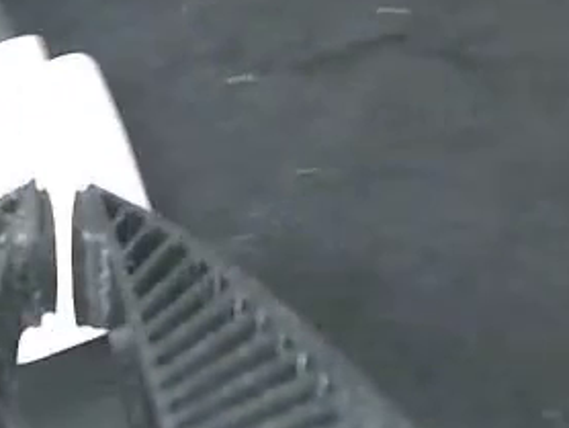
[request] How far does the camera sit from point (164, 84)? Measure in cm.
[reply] Estimated at 18.1 centimeters.
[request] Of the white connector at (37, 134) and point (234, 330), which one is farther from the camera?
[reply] The white connector at (37, 134) is further away.
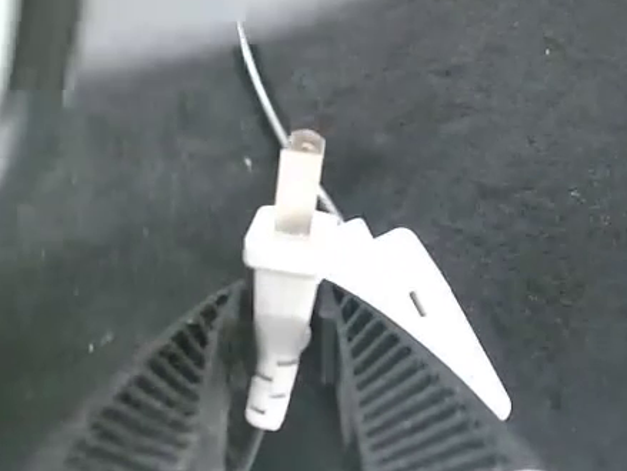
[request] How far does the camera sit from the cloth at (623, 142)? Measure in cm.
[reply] Estimated at 18.2 centimeters.
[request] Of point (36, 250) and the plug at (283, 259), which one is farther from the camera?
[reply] Point (36, 250) is further away.
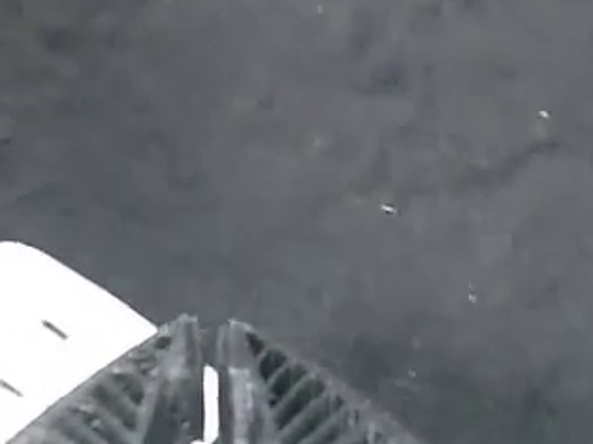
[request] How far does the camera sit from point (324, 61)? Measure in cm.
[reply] Estimated at 16.6 centimeters.
